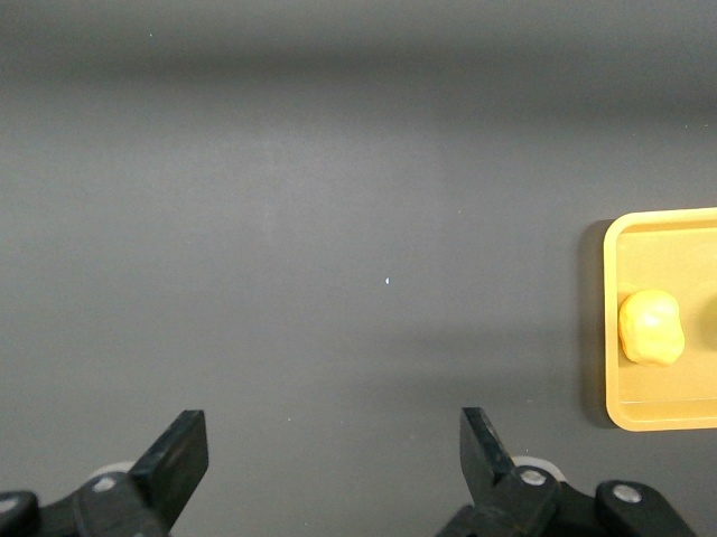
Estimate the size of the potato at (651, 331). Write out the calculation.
Physical size: about 8.6 cm
Edges: (651, 289), (651, 364)
Size in pixels = 364 - 289 = 75 px
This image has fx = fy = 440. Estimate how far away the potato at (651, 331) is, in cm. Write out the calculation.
Depth = focal length * physical size / size in pixels = 440 * 8.6 / 75 = 50.5 cm
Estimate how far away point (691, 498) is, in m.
0.556
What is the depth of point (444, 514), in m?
0.567
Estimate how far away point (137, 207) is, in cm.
54.6
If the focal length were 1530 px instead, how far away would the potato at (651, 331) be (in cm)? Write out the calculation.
Depth = focal length * physical size / size in pixels = 1530 * 8.6 / 75 = 175.4 cm
